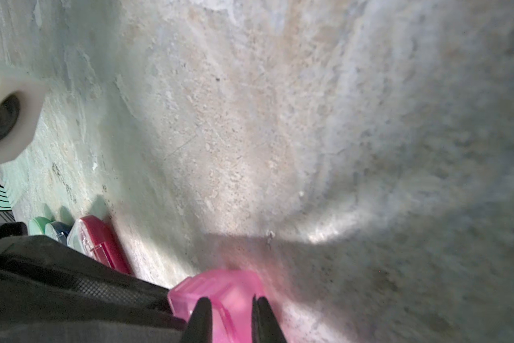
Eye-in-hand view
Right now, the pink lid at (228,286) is 10 mm from the gripper tips.
